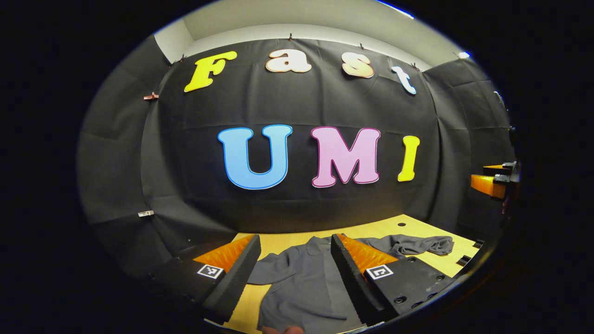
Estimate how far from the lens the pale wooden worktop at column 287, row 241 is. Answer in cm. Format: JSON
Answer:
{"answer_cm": 68.3}
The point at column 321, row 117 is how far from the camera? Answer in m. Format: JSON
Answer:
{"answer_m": 0.624}
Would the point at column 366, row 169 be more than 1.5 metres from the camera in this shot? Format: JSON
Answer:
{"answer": false}
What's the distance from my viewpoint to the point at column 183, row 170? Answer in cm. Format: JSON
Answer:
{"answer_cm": 61.2}
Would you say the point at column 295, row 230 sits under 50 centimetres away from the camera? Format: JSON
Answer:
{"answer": false}
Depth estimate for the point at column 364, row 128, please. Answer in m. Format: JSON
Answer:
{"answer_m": 0.632}
